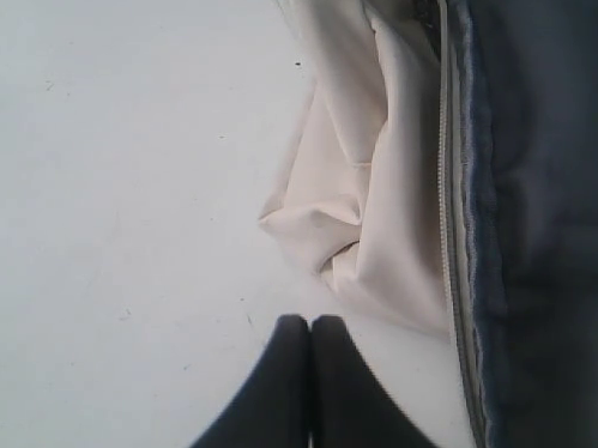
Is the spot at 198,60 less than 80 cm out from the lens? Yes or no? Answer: Yes
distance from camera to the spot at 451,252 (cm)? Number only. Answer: 18.8
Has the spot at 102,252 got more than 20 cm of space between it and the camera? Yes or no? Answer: Yes
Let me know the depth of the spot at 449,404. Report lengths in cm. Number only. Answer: 24.1
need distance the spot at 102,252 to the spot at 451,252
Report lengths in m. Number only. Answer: 0.206
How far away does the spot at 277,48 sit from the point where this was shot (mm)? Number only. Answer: 447
